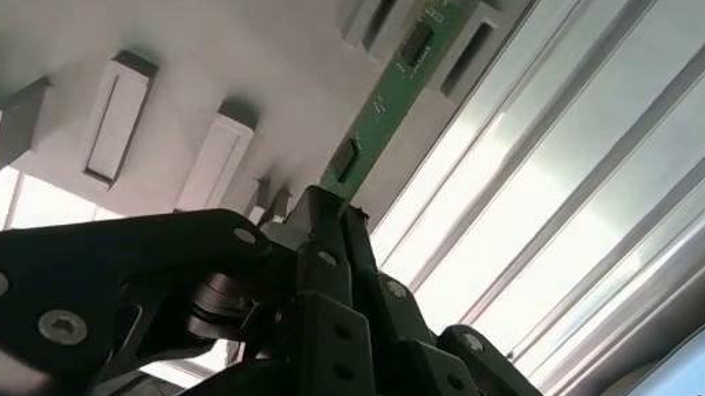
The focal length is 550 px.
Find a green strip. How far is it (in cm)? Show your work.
Pixel: (425, 44)
Endpoints: (336, 194), (449, 3)
Size in pixels = sqrt((449 - 336)^2 + (194 - 3)^2) = 222 px
Physical size: about 6.3 cm
Depth = focal length * physical size / size in pixels = 550 * 6.3 / 222 = 15.6 cm
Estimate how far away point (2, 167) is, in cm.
22.7
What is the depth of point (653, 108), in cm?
23.7
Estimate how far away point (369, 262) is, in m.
0.143
